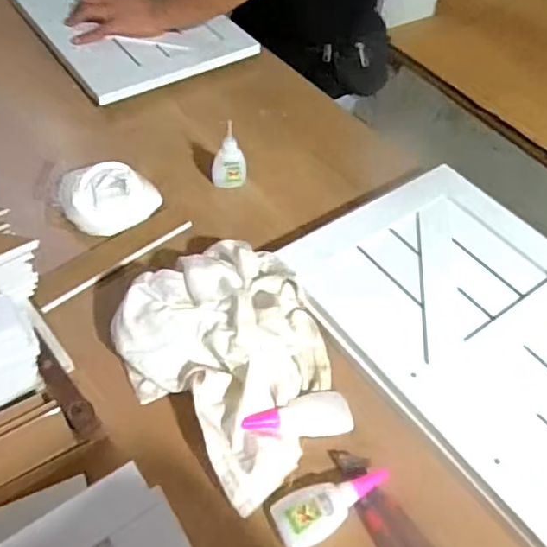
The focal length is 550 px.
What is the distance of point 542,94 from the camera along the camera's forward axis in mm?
2363

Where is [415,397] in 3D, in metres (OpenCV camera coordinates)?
(0.125, 0.110, 0.492)

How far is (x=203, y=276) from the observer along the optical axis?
1.702ft

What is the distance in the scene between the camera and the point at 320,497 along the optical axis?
44.8 cm

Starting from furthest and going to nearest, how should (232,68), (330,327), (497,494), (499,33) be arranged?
(499,33)
(232,68)
(330,327)
(497,494)

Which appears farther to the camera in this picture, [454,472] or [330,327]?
[330,327]

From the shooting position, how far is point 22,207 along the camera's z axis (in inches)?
26.61

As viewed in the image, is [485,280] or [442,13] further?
[442,13]

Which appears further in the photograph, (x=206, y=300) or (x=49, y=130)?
(x=49, y=130)

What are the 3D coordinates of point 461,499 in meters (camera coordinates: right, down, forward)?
(0.152, 0.184, 0.456)

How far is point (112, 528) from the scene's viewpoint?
0.399 meters

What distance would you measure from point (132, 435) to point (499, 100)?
8.061 feet

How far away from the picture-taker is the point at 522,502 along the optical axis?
445mm

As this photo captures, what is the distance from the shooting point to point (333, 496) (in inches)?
17.70

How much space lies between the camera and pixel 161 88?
0.789 metres

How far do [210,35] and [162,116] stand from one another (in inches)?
7.48

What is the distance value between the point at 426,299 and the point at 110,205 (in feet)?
1.175

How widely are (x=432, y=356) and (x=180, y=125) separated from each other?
0.454 meters

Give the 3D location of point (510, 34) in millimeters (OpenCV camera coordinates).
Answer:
(1009, -1018, 2345)

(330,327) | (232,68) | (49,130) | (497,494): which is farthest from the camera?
(232,68)

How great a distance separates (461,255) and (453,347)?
12.1 cm

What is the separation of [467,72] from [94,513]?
2545 mm

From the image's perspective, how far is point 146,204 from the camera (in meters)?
0.641
